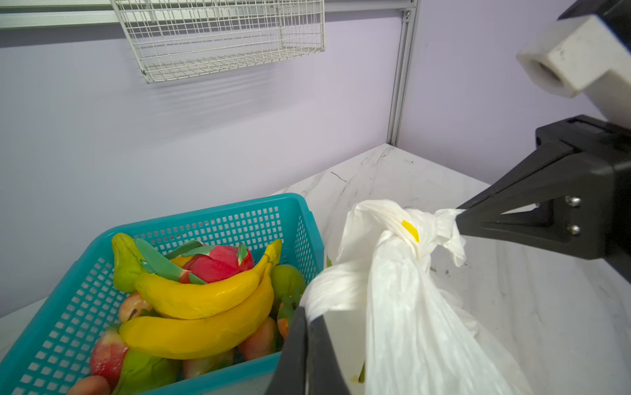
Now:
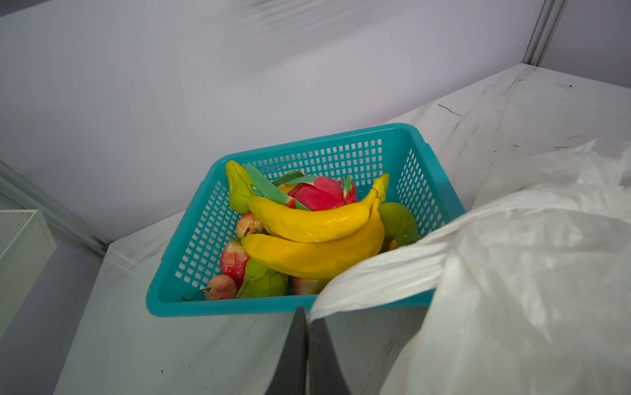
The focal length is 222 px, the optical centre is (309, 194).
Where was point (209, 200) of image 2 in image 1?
[83, 283]
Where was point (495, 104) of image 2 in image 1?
[369, 173]
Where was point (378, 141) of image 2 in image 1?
[274, 208]
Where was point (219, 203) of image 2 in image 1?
[98, 285]
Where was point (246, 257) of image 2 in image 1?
[126, 346]
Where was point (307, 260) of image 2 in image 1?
[194, 338]
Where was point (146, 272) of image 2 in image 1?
out of view
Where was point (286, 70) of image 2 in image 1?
[190, 142]
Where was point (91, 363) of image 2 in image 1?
out of view
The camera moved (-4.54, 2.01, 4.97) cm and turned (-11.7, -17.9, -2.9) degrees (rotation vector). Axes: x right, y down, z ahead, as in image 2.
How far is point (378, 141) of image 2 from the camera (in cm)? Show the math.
Same point in image 1: (274, 208)
Lens distortion: small
Without the rotation = (274, 208) rotated by (11.7, 17.9, 2.9) degrees = (345, 162)
Disparity in x = 345 - 378 = -33 px
Pixels from centre = 345 - 309 = 36 px
Depth = (focal length * move right - pixels from centre * move ahead) / disparity = (222 * (-4.54) - 36 * 4.97) / (-33) = (-1007.88 - 178.92) / (-33) = -1186.8 / (-33) = 36.0 cm
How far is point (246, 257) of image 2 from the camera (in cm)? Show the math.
Same point in image 1: (126, 346)
Lens distortion: small, but non-square pixels can throw off triangulation
Estimated depth: about 32.4 cm
